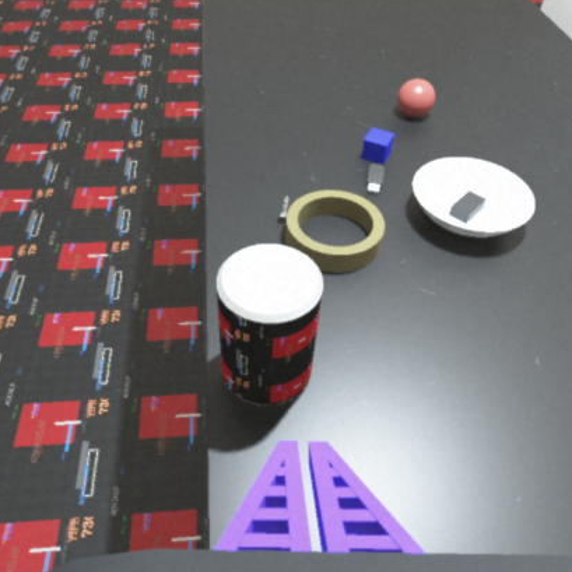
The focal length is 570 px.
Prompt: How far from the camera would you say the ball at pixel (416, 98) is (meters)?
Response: About 0.722 m.

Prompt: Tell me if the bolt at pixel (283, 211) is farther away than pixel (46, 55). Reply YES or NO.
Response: NO

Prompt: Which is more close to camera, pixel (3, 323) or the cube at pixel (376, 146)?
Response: It looks like the cube at pixel (376, 146) is nearer.

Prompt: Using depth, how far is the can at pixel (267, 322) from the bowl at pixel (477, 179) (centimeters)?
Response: 37.7 cm or so.

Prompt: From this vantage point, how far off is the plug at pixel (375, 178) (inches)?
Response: About 25.5 in from the camera.

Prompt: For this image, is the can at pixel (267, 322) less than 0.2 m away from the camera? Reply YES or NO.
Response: NO

